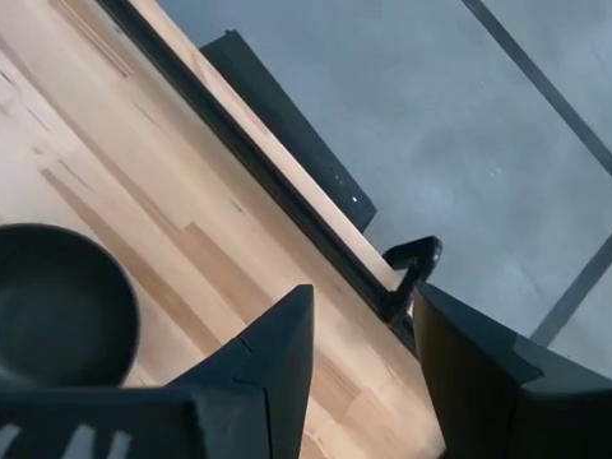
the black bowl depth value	34 centimeters
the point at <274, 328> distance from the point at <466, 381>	4 centimeters
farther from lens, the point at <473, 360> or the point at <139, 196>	The point at <139, 196>
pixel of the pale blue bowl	Not found
